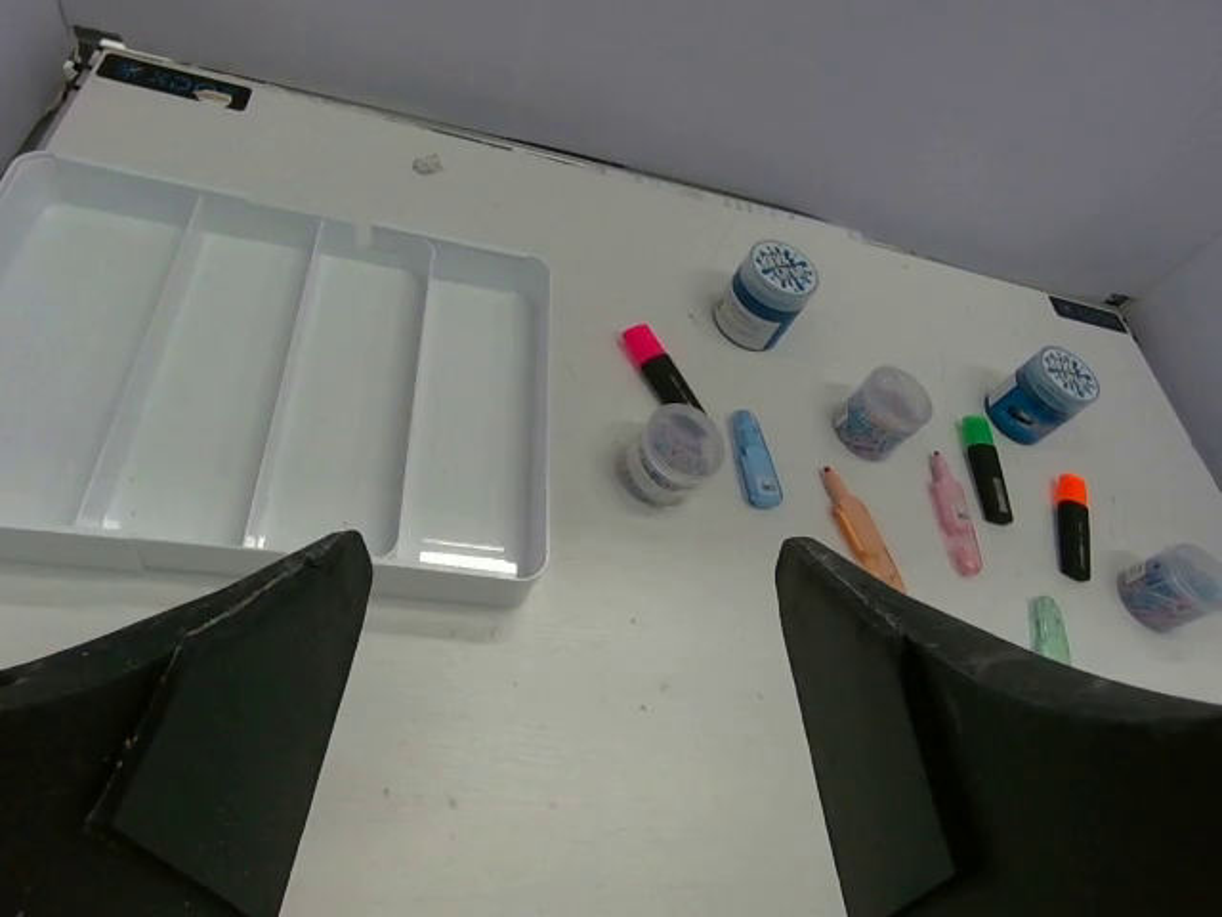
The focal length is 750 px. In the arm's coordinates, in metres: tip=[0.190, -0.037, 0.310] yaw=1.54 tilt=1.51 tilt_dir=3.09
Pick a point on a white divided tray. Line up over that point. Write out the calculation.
White divided tray: at (239, 381)
Going straight down, the gripper lands at: (393, 820)
Offset right in the image ≈ -0.141 m
Offset up in the image ≈ 0.249 m
Image right, in the arm's axes = (cos(yaw), sin(yaw)) = (cos(1.54), sin(1.54)) = (0.031, 1.000)
Image up, in the arm's axes = (-sin(yaw), cos(yaw)) = (-1.000, 0.031)
Move = offset right × image right + offset up × image up = -0.141 × (0.031, 1.000) + 0.249 × (-1.000, 0.031) = (-0.253, -0.133) m
Goal = tip + move = (0.190, -0.037) + (-0.253, -0.133) = (-0.063, -0.170) m
Length of the move = √((-0.253)² + (-0.133)²) = 0.286 m
Lined up to begin with (within 0.02 m)? 0.286 ≥ 0.02, so no
